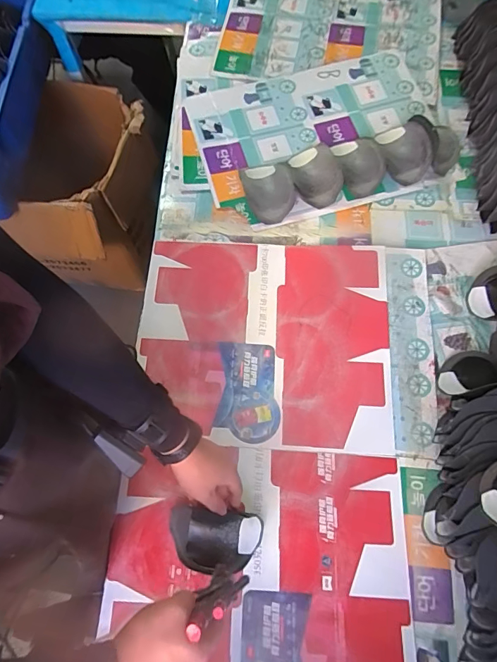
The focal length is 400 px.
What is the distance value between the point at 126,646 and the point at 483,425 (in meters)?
0.55

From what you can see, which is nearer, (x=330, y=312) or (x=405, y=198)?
(x=330, y=312)

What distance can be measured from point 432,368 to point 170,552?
550 millimetres

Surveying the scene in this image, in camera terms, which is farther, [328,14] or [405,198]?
[328,14]

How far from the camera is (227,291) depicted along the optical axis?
0.78 metres

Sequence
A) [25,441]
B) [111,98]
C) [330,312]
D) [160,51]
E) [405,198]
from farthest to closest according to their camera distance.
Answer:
1. [160,51]
2. [111,98]
3. [405,198]
4. [330,312]
5. [25,441]

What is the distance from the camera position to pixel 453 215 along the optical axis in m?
0.86

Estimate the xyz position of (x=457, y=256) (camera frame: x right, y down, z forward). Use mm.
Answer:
(421, -151, 827)

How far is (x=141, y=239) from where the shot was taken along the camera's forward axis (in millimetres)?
1452

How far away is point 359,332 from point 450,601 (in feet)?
1.45

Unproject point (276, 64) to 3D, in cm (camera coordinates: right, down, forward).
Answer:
(7.0, -67.2, 100.8)

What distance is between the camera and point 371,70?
3.296ft

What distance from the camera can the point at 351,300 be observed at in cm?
77.8

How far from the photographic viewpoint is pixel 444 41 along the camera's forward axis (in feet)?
3.38

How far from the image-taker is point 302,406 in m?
0.72

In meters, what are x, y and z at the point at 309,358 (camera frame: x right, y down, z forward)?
(0.113, 0.050, 0.746)

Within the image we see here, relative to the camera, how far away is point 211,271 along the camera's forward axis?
79.9cm

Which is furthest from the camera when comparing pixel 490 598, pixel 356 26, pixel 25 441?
pixel 356 26

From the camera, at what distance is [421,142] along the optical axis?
0.88 meters

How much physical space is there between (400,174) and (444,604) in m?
0.80

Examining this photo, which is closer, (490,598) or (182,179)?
(490,598)

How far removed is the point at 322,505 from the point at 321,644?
189 mm

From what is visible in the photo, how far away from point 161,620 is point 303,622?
0.32 m
